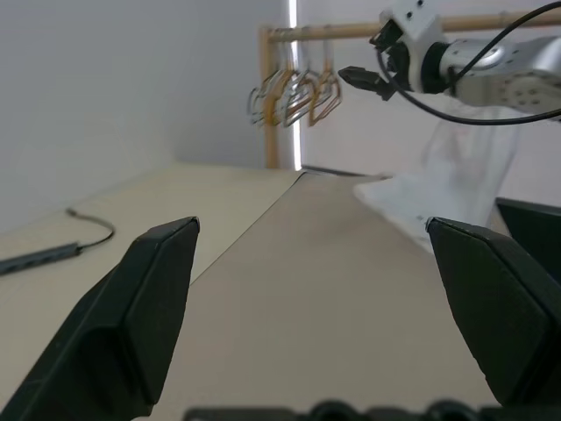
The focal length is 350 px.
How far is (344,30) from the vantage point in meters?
0.73

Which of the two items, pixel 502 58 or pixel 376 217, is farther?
pixel 376 217

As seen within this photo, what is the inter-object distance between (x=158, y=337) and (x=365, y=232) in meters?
0.49

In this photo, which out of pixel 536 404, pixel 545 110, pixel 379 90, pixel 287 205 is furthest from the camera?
pixel 287 205

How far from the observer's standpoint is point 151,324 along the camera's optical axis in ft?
0.22

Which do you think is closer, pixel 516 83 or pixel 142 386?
pixel 142 386

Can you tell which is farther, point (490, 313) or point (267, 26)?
point (267, 26)

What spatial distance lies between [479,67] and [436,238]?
0.34 meters

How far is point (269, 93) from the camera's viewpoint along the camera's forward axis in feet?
2.42

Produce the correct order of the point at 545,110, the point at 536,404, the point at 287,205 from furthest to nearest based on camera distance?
the point at 287,205, the point at 545,110, the point at 536,404

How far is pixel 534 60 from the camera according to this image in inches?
12.38

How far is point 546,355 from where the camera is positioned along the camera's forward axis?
6.1 cm

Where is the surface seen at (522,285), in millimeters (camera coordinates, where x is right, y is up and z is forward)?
(47, -14, 66)

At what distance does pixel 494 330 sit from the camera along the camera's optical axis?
73 millimetres

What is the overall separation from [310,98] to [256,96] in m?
0.12

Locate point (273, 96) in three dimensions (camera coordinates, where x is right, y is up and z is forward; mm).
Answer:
(-13, 246, 731)

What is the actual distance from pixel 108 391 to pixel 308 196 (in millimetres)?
636

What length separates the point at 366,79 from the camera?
0.45 metres

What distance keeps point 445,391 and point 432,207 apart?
37.6 centimetres

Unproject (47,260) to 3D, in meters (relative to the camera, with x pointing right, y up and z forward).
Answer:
(-0.330, -0.071, 0.484)

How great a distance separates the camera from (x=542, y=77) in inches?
12.31

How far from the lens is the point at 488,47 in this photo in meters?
0.34

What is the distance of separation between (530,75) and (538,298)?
1.150 feet
